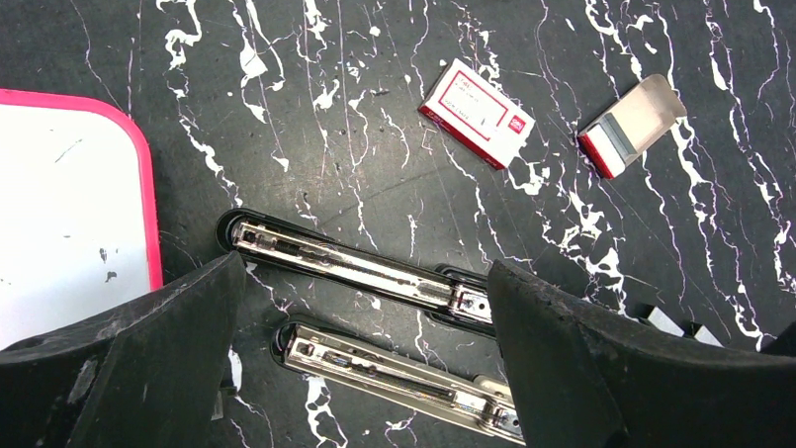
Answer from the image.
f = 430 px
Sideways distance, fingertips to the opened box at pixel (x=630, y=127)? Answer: Roughly 190 mm right for the opened box at pixel (x=630, y=127).
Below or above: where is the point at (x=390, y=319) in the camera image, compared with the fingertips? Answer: In the camera image, the point at (x=390, y=319) is below the fingertips.
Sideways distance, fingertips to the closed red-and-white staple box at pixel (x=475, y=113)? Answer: Roughly 70 mm right for the closed red-and-white staple box at pixel (x=475, y=113).
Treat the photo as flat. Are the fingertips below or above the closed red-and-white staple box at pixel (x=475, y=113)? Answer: The fingertips appear below the closed red-and-white staple box at pixel (x=475, y=113) in the photo.
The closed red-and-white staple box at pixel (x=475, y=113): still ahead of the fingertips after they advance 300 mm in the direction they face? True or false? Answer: false
